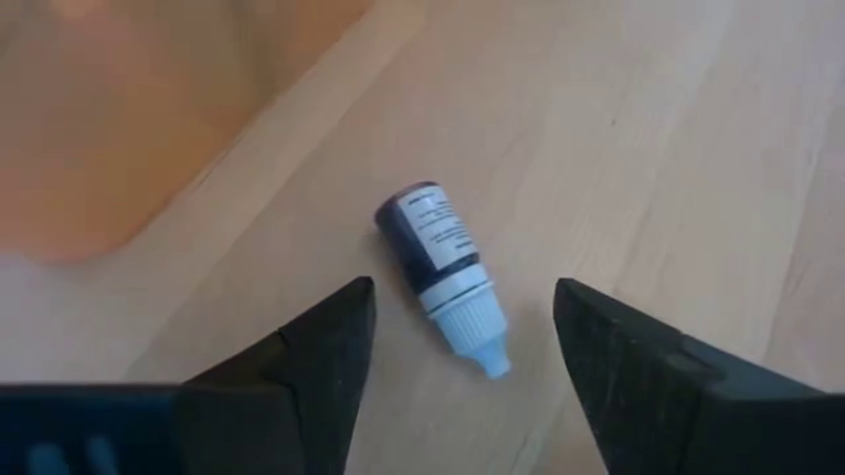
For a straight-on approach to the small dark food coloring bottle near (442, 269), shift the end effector 0.2in to the left and 0.6in up.
